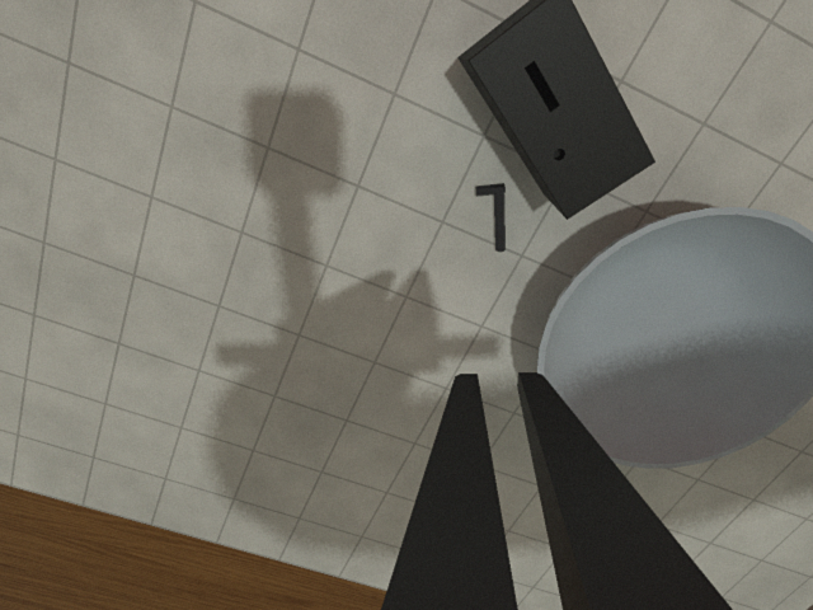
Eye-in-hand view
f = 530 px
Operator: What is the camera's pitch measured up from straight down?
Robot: 27 deg
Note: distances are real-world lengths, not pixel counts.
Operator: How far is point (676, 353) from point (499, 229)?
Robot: 12.1 cm
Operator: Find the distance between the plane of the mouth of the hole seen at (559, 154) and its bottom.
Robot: 0.5 cm
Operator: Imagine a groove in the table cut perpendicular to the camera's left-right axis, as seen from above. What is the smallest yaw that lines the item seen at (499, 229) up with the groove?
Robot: 5 deg
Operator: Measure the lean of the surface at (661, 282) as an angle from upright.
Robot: 90 deg
